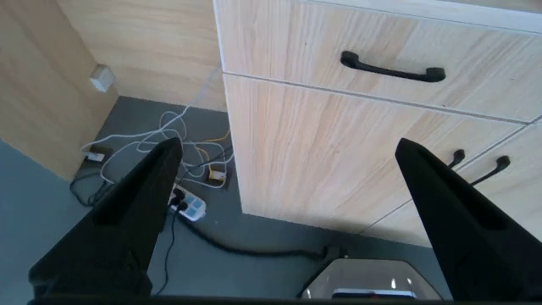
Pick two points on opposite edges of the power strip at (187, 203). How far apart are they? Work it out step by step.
True size ≈ 8.2 cm
Opposite edges: (181, 214), (193, 194)
Apparent size = √((193 - 181)² + (214 - 194)²) = 23 px
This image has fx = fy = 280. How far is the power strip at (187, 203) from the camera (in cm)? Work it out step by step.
Distance from the camera = focal length × true size / apparent size = 280 × 8.2 / 23 = 99.8 cm
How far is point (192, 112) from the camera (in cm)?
120.3
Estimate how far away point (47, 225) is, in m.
0.968
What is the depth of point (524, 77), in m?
0.336
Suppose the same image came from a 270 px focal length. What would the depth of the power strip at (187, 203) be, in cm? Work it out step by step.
Distance from the camera = focal length × true size / apparent size = 270 × 8.2 / 23 = 96.3 cm
